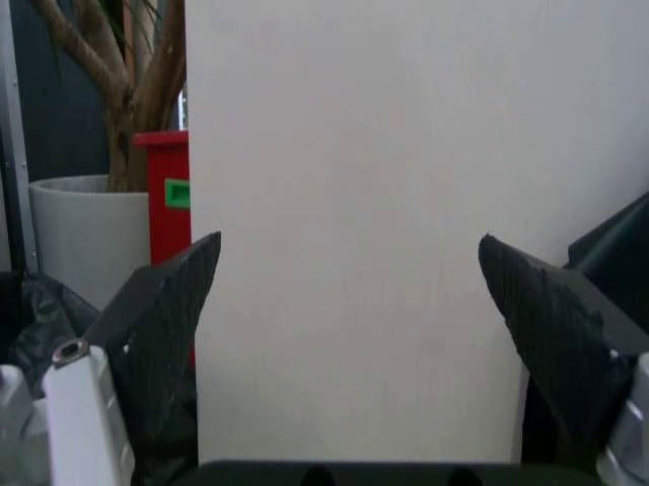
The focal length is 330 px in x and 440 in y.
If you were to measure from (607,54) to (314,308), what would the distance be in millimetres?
402

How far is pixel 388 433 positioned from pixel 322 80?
36.0cm

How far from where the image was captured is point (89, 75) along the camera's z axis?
0.709 m

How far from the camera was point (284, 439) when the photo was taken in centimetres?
47.0

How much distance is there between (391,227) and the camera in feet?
1.356

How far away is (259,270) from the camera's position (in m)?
0.445

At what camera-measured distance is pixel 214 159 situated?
434mm

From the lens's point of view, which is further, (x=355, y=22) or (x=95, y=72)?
(x=95, y=72)

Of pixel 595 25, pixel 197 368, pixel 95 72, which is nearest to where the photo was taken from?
pixel 595 25

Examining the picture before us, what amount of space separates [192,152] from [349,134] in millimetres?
210

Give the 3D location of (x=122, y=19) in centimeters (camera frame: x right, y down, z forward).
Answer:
(-49.1, -41.6, 79.6)

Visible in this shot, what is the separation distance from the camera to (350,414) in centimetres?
45.1

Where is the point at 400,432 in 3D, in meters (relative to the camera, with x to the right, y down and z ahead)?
(0.106, 0.191, 0.445)

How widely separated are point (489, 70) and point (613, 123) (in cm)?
14.3

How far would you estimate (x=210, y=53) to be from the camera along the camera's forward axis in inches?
16.35

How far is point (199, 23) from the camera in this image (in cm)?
41.2

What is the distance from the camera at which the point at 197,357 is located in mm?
475

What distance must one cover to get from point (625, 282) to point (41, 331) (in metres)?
0.638

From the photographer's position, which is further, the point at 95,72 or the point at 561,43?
the point at 95,72

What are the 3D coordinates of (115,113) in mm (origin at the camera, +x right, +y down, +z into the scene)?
(-477, -228, 748)

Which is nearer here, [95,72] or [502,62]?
[502,62]

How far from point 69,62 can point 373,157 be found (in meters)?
0.886

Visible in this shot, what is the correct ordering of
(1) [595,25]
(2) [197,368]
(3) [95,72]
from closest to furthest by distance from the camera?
1. (1) [595,25]
2. (2) [197,368]
3. (3) [95,72]
